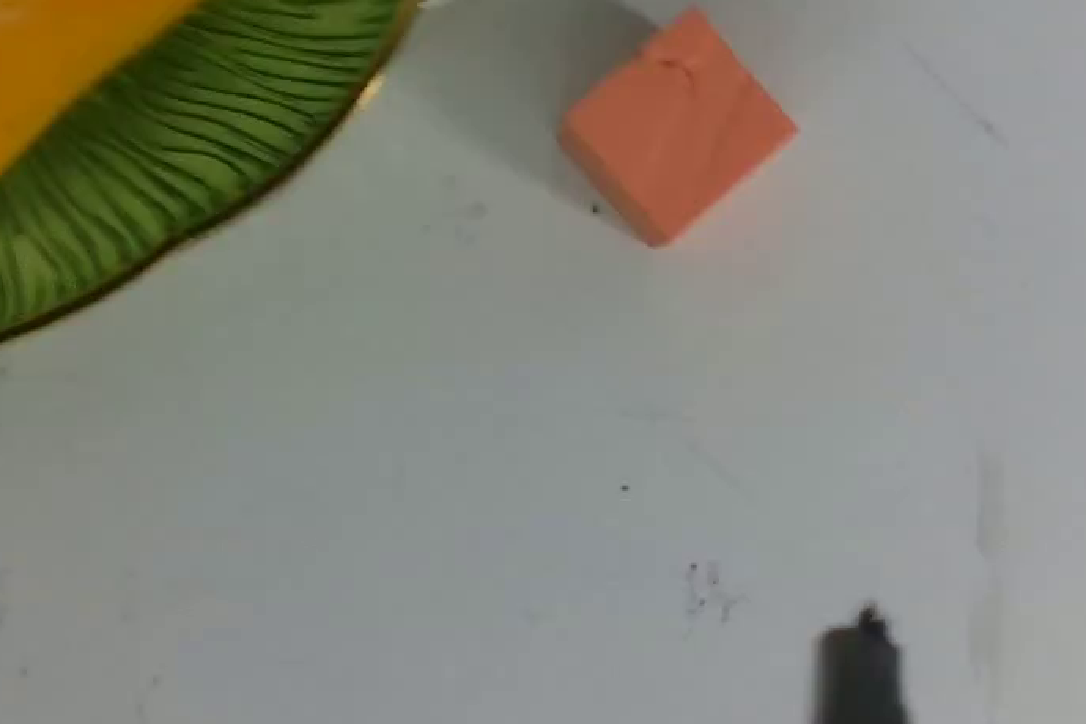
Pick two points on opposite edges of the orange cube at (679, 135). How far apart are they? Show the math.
Real size ≈ 3.4 cm
Edges: (620, 66), (728, 193)
Size in the image = sqrt((728 - 620)^2 + (193 - 66)^2) = 167 px
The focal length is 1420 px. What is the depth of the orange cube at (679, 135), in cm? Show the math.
Depth = focal length * real size / size in the image = 1420 * 3.4 / 167 = 28.9 cm
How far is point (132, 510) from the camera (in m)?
0.320
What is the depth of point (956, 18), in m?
0.330
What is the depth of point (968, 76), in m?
0.330
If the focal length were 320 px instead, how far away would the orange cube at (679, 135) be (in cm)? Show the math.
Depth = focal length * real size / size in the image = 320 * 3.4 / 167 = 6.5 cm
